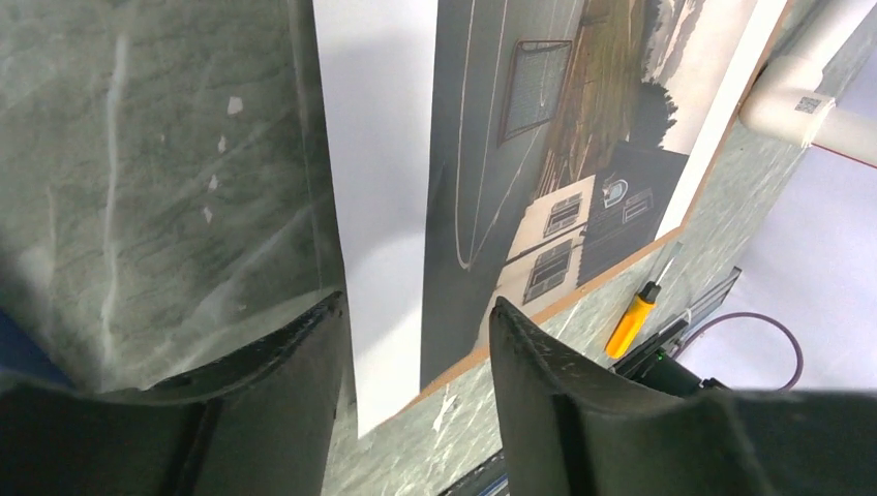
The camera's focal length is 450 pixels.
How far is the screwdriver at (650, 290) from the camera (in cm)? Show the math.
Actual size ≈ 12.5 cm
Edge pixels: (610, 356), (679, 244)
Size in the image = √((679 − 610)² + (356 − 244)²) = 132 px
Depth = focal length × actual size / size in the image = 450 × 12.5 / 132 = 42.6 cm
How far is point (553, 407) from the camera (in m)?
0.072
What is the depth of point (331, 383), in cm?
12.8
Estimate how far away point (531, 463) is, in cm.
8.9
